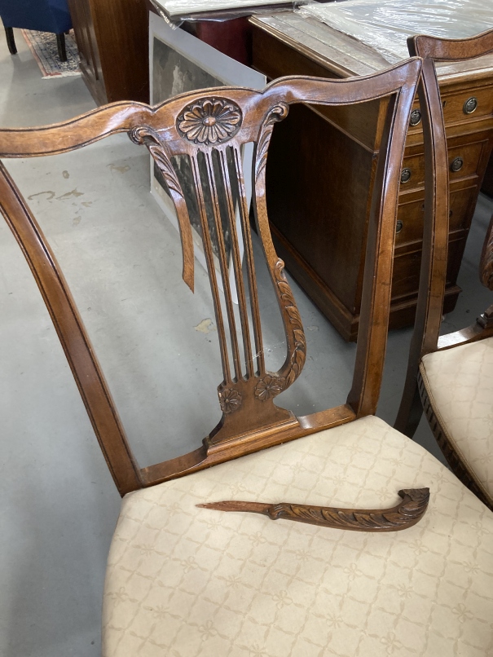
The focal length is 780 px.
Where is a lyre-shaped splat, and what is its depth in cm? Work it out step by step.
Pixel: (216, 225)
Edges: (204, 98), (265, 430)
Apparent size = sqrt((265 - 204)**2 + (430 - 98)**2) = 338 px
Real size ~ 44.9 cm
Distance from the camera = focal length * real size / apparent size = 780 * 44.9 / 338 = 103.6 cm
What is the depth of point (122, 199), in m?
2.455
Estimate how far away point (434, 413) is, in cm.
120.6
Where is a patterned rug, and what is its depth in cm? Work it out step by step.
Pixel: (50, 54)
Edges: (22, 30), (79, 74)
Apparent size = sqrt((79 - 22)**2 + (74 - 30)**2) = 72 px
Real size ~ 34.9 cm
Distance from the camera = focal length * real size / apparent size = 780 * 34.9 / 72 = 378.1 cm
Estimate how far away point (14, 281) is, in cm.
208.1
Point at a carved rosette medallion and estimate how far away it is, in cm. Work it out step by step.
Pixel: (209, 121)
Edges: (176, 126), (242, 116)
Apparent size = sqrt((242 - 176)**2 + (126 - 116)**2) = 67 px
Real size ~ 7.9 cm
Distance from the camera = focal length * real size / apparent size = 780 * 7.9 / 67 = 92.0 cm
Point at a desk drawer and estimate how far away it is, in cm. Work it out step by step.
Pixel: (455, 163)
Edges: (401, 177), (486, 144)
Apparent size = sqrt((486 - 401)**2 + (177 - 144)**2) = 91 px
Real size ~ 18.4 cm
Distance from the camera = focal length * real size / apparent size = 780 * 18.4 / 91 = 157.7 cm
